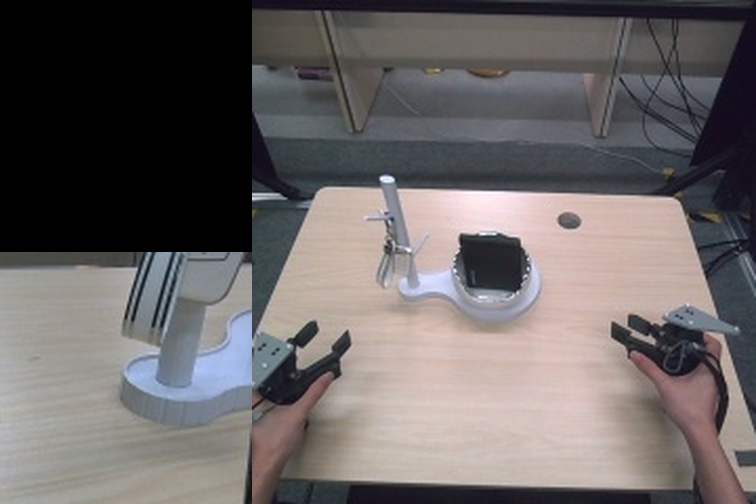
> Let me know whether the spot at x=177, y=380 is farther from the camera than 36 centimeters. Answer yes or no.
No.
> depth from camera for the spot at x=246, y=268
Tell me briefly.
59.1 centimeters or so.
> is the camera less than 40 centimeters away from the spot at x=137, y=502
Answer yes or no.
Yes.
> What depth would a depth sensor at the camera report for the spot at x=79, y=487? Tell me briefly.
Somewhere near 20.0 centimeters.
